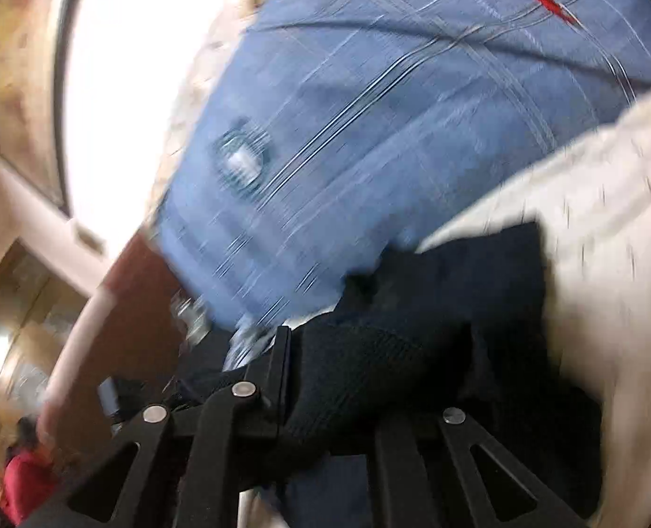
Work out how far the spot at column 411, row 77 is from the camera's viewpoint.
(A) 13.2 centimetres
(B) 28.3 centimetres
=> (B) 28.3 centimetres
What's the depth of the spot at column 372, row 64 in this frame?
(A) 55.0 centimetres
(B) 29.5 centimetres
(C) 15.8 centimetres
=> (B) 29.5 centimetres
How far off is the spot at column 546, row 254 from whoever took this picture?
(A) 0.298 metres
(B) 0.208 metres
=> (B) 0.208 metres
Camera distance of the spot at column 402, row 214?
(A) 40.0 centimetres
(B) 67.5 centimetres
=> (A) 40.0 centimetres
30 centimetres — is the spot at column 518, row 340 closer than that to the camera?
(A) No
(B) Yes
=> (B) Yes
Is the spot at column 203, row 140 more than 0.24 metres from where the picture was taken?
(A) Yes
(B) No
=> (A) Yes
